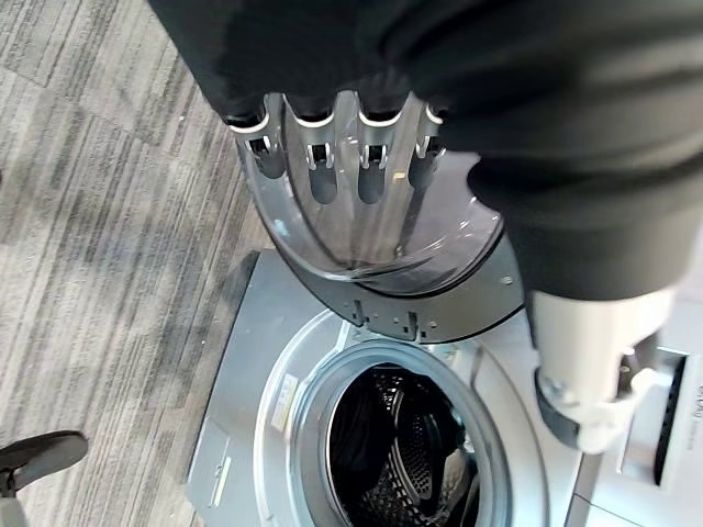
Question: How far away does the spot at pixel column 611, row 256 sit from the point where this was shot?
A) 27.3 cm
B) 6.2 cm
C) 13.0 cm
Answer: B) 6.2 cm

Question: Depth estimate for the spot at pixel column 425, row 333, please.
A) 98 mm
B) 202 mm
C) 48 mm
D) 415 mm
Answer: D) 415 mm

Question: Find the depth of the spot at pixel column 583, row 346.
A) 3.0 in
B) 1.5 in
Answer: A) 3.0 in

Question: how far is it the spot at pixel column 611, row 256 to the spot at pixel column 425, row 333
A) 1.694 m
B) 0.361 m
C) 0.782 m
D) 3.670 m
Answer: B) 0.361 m

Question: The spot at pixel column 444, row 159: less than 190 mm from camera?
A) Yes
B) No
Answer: B) No

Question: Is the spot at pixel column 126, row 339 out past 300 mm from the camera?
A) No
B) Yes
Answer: B) Yes

